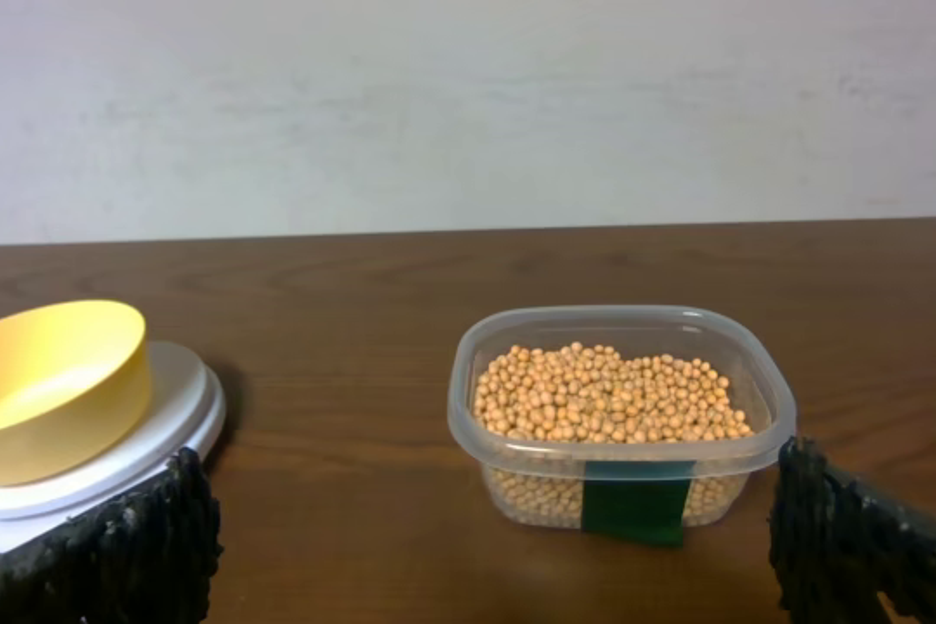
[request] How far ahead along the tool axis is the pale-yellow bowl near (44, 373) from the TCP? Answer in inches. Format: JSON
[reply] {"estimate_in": 8.5}
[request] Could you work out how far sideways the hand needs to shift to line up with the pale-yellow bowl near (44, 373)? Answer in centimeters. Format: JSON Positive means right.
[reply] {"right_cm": -26.6}
